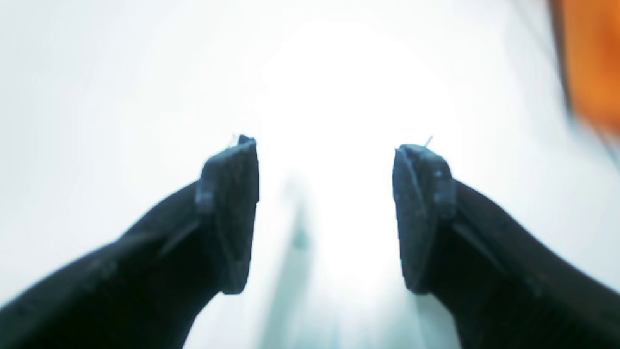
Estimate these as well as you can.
Q1. How far from the spot at pixel (430,49) is the spot at pixel (533,205)? I need it in metres.
A1. Roughly 0.097 meters.

Q2. For this photo, is the spot at pixel (354,25) or the spot at pixel (119,40) closer to the camera?
A2. The spot at pixel (354,25).

Q3. How much distance separates the camera from the spot at pixel (364,304)? I need it in metres.
A3. Roughly 0.169 meters.

